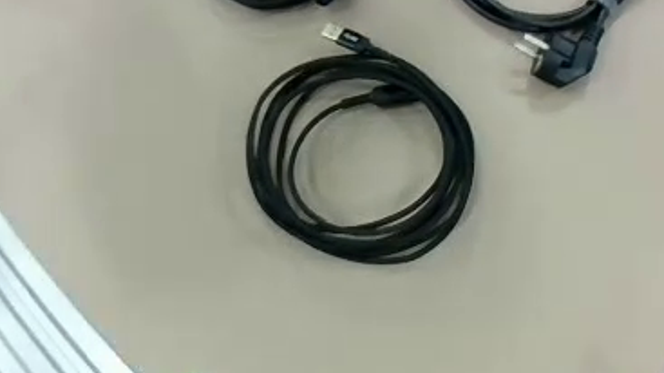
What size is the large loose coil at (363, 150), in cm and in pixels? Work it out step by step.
Real size ≈ 14.7 cm
Edge pixels: (309, 245), (413, 65)
Size in the image = √((413 - 309)² + (245 - 65)²) = 208 px
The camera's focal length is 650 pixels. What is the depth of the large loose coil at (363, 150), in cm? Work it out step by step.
Distance from the camera = focal length · real size / size in the image = 650 · 14.7 / 208 = 45.9 cm
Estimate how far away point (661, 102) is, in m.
0.46
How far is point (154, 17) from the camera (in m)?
0.51
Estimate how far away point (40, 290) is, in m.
0.61
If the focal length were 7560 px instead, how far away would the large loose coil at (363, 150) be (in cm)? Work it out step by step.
Distance from the camera = focal length · real size / size in the image = 7560 · 14.7 / 208 = 534.3 cm
